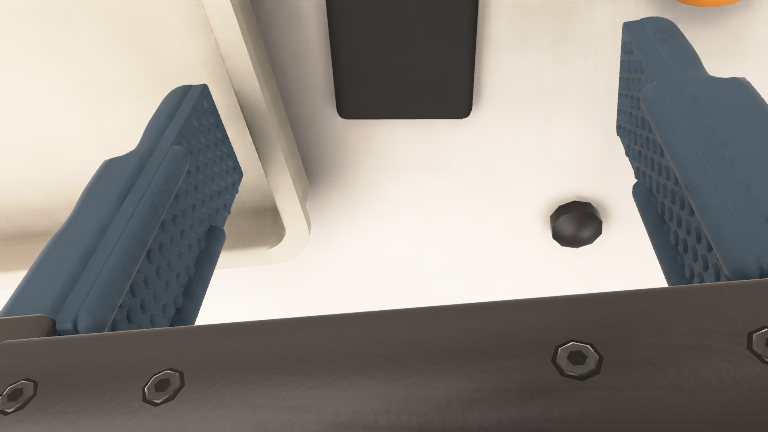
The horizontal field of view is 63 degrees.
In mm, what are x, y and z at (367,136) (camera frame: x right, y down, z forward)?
(-5, -24, 185)

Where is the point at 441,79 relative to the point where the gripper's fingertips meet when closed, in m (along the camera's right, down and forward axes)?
(0.008, -0.009, 0.014)

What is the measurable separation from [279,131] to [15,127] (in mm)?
87

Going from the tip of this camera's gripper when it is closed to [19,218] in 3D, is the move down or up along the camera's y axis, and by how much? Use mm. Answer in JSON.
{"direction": "down", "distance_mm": 27}

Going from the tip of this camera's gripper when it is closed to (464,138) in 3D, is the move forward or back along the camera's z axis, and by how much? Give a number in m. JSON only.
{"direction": "forward", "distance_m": 0.033}

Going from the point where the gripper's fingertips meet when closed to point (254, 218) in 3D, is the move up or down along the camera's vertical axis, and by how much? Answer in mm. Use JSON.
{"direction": "down", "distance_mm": 27}

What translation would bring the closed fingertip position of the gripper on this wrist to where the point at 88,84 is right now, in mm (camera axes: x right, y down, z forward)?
(-89, -10, 23)

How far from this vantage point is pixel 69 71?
172 millimetres

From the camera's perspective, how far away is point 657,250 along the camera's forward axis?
115mm

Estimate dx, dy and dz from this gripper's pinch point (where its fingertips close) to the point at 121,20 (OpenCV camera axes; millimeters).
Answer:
(-75, -24, 11)

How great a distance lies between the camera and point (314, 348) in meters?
0.068

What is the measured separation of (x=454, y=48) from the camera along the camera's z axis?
0.159 meters

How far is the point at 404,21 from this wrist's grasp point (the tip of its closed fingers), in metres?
0.022

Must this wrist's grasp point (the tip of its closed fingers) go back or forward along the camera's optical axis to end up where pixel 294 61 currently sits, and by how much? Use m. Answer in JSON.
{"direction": "forward", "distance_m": 0.020}

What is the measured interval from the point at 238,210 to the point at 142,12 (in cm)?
6.4

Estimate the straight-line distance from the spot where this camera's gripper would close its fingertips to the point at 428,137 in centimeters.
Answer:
3.4

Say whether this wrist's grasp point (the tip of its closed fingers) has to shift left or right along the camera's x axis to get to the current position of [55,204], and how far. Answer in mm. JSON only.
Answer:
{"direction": "left", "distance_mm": 114}

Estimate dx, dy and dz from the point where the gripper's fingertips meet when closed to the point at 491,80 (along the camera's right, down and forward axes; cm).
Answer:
(2.2, -1.0, 2.0)

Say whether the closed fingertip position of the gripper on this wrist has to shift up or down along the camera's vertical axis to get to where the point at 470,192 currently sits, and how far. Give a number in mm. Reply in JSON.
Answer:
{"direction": "down", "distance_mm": 19}
